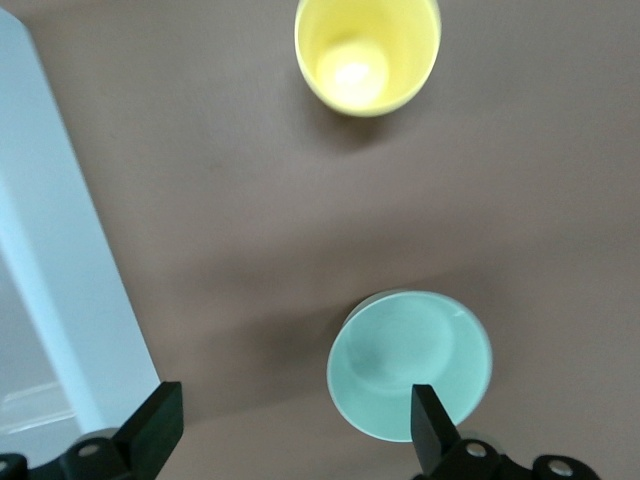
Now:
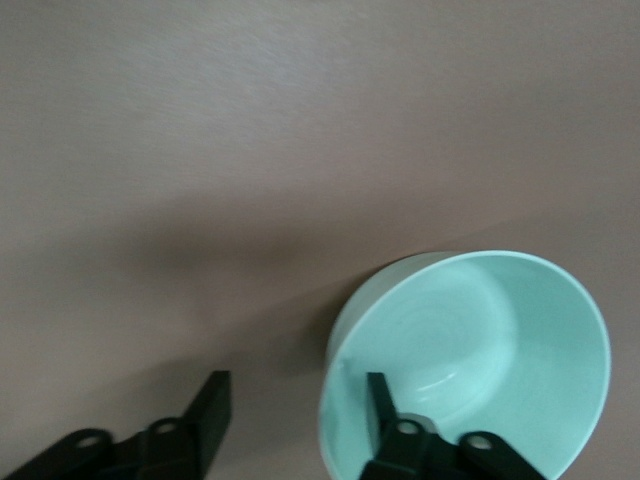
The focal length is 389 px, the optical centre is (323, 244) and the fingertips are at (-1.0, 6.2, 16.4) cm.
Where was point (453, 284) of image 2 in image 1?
[413, 308]
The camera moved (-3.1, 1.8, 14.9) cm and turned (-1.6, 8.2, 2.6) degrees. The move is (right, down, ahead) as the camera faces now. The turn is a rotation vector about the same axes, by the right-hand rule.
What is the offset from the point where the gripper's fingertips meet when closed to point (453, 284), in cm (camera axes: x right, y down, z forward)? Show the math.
Same point in image 1: (413, 308)
Lens distortion: small
With the camera's turn undone = (413, 308) rotated by (1.6, -8.2, -2.6) degrees = (358, 293)
Shift in x = 358 - 453 = -95 px
Pixels from centre = 358 - 323 = 35 px
Depth = (focal length · move right - pixels from centre · move ahead) / shift = (389 · (-3.1) - 35 · 14.9) / (-95) = (-1205.9 - 521.5) / (-95) = -1727.4 / (-95) = 18.2 cm
Right of the camera = (x - centre x) · depth / focal length = (453 - 323) · 18.2 / 389 = 6.1 cm
Down from the camera = (y - centre y) · depth / focal length = (284 - 244) · 18.2 / 389 = 1.9 cm
Offset = (right, down, depth) - fingertips = (6.1, 1.9, 18.2) - (-1.0, 6.2, 16.4) = (7.1, -4.3, 1.8) cm
Between the fingers? no
